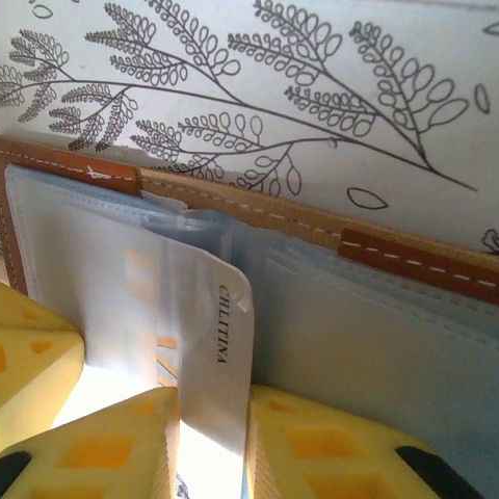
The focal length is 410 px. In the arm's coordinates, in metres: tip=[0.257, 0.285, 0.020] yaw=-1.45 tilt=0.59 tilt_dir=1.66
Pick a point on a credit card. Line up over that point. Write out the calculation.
Credit card: pixel (214, 395)
Spot straight below the gripper: (210, 403)
Offset right in the picture ~ 0.003 m
Offset up in the picture ~ 0.007 m
Picture right, in the arm's axes = (cos(yaw), sin(yaw)) = (cos(-1.45), sin(-1.45)) = (0.121, -0.993)
Picture up, in the arm's axes = (-sin(yaw), cos(yaw)) = (0.993, 0.121)
Move = offset right * picture right + offset up * picture up = 0.003 * (0.121, -0.993) + 0.007 * (0.993, 0.121) = (0.007, -0.002) m
Goal = tip + move = (0.257, 0.285) + (0.007, -0.002) = (0.264, 0.283) m
Length of the move = sqrt(0.007**2 + (-0.002)**2) = 0.007 m
Lined up already (within 0.02 m)? 0.007 < 0.02, so yes
